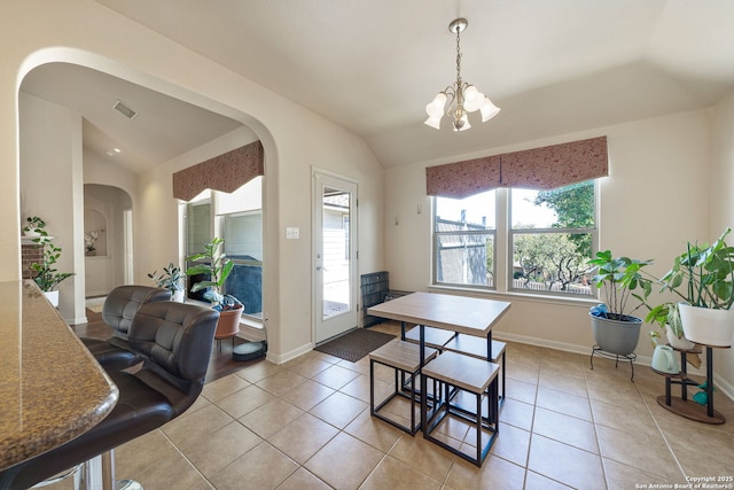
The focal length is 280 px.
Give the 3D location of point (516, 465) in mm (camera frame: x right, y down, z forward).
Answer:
(843, 1240, 1593)

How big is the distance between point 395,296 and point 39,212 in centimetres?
516

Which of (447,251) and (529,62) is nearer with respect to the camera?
(529,62)

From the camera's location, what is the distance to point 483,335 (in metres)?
1.59

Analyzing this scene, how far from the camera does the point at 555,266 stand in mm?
3332

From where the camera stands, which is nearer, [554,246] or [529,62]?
[529,62]

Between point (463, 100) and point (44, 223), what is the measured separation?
557 cm

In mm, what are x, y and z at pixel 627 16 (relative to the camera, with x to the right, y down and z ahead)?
(1747, -1529, 1895)

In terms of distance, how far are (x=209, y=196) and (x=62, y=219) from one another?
2.06 metres

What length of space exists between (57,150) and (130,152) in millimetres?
944

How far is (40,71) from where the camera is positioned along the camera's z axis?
3119 millimetres

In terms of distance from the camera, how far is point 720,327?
6.13 ft

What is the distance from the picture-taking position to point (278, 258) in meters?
2.93

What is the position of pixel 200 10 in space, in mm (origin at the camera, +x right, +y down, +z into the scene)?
(-1104, -1548, 1872)

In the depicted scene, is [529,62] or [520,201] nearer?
[529,62]

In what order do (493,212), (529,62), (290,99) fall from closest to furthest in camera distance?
(529,62), (290,99), (493,212)

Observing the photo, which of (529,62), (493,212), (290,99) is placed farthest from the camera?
(493,212)

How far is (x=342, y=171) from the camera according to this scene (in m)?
3.70

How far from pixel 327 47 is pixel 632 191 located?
3237 mm

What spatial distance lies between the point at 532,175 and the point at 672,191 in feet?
3.92

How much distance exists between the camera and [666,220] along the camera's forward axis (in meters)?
2.74

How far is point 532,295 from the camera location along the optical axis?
3408 mm

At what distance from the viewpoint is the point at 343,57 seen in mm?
2346
